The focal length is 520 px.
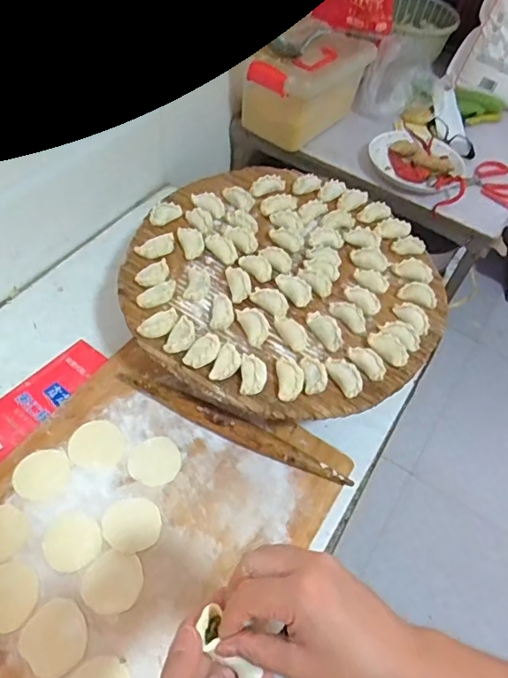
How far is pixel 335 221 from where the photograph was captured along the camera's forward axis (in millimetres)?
829

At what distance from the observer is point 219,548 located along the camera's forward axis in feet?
2.00

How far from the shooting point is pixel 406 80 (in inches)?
46.56

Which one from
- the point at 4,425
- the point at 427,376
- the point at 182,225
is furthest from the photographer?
the point at 427,376

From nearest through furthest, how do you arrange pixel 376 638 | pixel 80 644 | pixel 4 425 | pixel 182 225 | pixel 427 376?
pixel 376 638 < pixel 80 644 < pixel 4 425 < pixel 182 225 < pixel 427 376

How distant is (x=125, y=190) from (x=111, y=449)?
0.52 m

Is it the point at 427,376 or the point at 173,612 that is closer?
the point at 173,612

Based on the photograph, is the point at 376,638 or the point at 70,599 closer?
the point at 376,638

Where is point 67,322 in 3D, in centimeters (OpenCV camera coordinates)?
(-29.2, -2.6, 80.7)

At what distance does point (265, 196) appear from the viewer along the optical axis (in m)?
0.85

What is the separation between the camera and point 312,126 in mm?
1077

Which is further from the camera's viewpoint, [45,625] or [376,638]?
[45,625]

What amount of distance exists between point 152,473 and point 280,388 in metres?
0.20

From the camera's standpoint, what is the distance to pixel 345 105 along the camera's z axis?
116.6 centimetres

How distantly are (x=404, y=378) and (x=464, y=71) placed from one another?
105.4cm

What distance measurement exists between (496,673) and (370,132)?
1.12 meters

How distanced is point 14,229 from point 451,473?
135.3 cm

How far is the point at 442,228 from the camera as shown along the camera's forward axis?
41.69 inches

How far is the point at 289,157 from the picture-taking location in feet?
3.75

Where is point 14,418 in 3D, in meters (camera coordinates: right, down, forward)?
(-0.324, 0.107, 0.698)

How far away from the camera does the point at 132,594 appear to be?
0.57 meters

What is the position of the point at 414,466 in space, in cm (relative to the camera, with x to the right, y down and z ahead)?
(48.0, 38.0, 154.0)

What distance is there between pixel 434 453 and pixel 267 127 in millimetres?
1083
